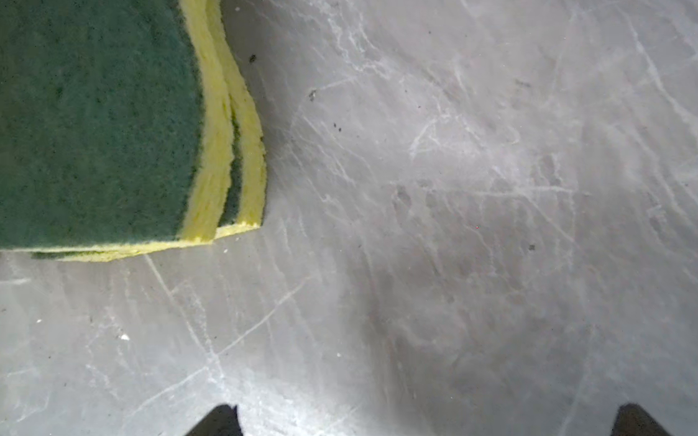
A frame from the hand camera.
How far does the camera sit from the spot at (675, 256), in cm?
11.7

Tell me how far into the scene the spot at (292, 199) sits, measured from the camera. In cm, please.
15.8

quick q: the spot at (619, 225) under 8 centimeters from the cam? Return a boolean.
False

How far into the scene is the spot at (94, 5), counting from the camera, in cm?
12.3

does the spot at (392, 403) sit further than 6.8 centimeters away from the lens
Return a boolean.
True

